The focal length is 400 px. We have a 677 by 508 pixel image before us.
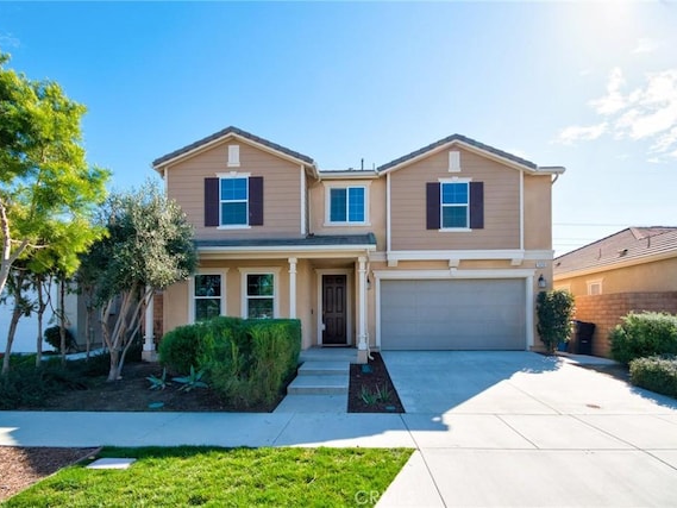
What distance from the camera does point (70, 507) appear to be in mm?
3543

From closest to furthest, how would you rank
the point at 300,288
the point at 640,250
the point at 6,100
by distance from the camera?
the point at 6,100 < the point at 300,288 < the point at 640,250

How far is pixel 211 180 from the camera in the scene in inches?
474

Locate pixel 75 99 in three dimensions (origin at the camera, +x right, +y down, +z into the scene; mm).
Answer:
(-3402, -2002, 5108)

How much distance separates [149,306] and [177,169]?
4221 millimetres

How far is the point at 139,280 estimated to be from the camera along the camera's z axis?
8541 millimetres

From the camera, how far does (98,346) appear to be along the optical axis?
49.3ft

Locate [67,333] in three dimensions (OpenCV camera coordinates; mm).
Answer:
(-9365, 2747, 13628)

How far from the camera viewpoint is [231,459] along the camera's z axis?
4511 millimetres

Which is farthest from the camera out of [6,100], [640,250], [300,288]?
[640,250]

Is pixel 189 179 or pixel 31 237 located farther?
pixel 189 179

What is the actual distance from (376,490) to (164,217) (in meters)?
7.42

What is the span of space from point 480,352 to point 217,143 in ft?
33.4

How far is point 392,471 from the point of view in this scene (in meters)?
4.20

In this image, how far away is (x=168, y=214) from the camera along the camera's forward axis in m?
9.11

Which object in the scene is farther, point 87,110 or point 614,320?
point 614,320

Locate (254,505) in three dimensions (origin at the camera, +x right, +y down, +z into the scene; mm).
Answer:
(-761, 2257, 3571)

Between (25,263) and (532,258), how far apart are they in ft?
43.2

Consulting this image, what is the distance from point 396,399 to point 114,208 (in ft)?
23.4

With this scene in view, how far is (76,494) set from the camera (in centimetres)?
376

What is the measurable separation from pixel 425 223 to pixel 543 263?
12.8 feet

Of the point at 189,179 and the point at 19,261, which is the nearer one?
the point at 19,261

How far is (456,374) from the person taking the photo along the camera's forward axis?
30.3 feet
